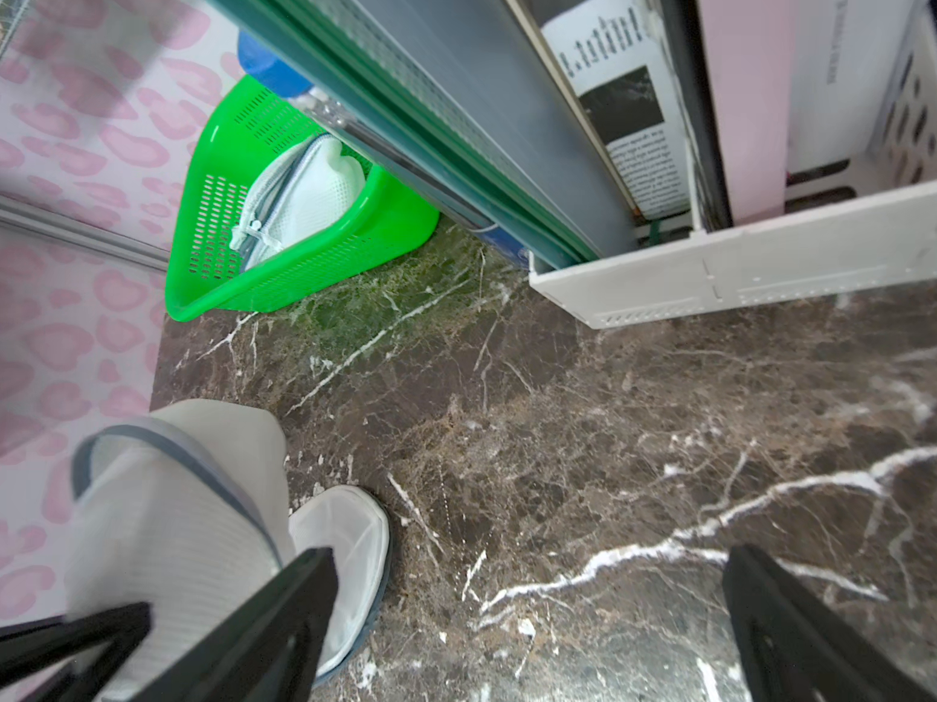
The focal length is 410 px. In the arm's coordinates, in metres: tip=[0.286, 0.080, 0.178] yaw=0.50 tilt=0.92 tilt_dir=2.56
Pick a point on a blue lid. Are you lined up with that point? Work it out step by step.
Blue lid: pixel (289, 84)
Where the gripper would land if lowered straight down: (681, 521)
Offset right in the picture ≈ -0.088 m
Offset up in the picture ≈ 0.155 m
Picture right, in the arm's axes = (cos(yaw), sin(yaw)) = (cos(0.50), sin(0.50)) = (0.878, 0.479)
Picture up, in the arm's axes = (-sin(yaw), cos(yaw)) = (-0.479, 0.878)
Move = offset right * picture right + offset up * picture up = -0.088 * (0.878, 0.479) + 0.155 * (-0.479, 0.878) = (-0.152, 0.094) m
Goal = tip + move = (0.286, 0.080) + (-0.152, 0.094) = (0.134, 0.174) m
Distance to move = sqrt((-0.152)^2 + 0.094^2) = 0.179 m
Lined up (within 0.02 m)? 0.179 >= 0.02, so no
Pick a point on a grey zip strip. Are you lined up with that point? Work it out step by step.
Grey zip strip: pixel (151, 431)
Where the gripper would land if lowered straight down: (681, 521)
Offset right in the picture ≈ -0.231 m
Offset up in the picture ≈ 0.041 m
Picture right, in the arm's axes = (cos(yaw), sin(yaw)) = (cos(0.50), sin(0.50)) = (0.878, 0.479)
Picture up, in the arm's axes = (-sin(yaw), cos(yaw)) = (-0.479, 0.878)
Move = offset right * picture right + offset up * picture up = -0.231 * (0.878, 0.479) + 0.041 * (-0.479, 0.878) = (-0.222, -0.075) m
Goal = tip + move = (0.286, 0.080) + (-0.222, -0.075) = (0.064, 0.005) m
Distance to move = sqrt((-0.222)^2 + (-0.075)^2) = 0.234 m
Lined up (within 0.02 m)? 0.234 >= 0.02, so no
